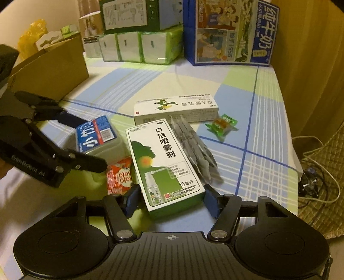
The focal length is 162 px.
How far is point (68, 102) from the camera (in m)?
0.31
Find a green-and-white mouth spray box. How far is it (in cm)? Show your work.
Pixel: (163, 163)
Endpoints: (135, 171), (185, 154)
Apparent size = sqrt((185 - 135)^2 + (171 - 154)^2) = 53 px
Real size ≈ 5.5 cm
Distance = focal length * real size / apparent size = 162 * 5.5 / 53 = 16.8 cm
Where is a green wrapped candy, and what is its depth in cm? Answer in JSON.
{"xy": [222, 126], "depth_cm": 22.2}
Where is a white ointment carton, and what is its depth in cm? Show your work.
Pixel: (176, 110)
Endpoints: (133, 113), (218, 106)
Apparent size = sqrt((218 - 133)^2 + (113 - 106)^2) = 85 px
Real size ≈ 12.6 cm
Distance = focal length * real size / apparent size = 162 * 12.6 / 85 = 24.0 cm
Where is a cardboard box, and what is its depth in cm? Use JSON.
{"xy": [49, 69], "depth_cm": 25.5}
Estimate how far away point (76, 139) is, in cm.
18.3
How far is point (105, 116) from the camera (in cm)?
21.6
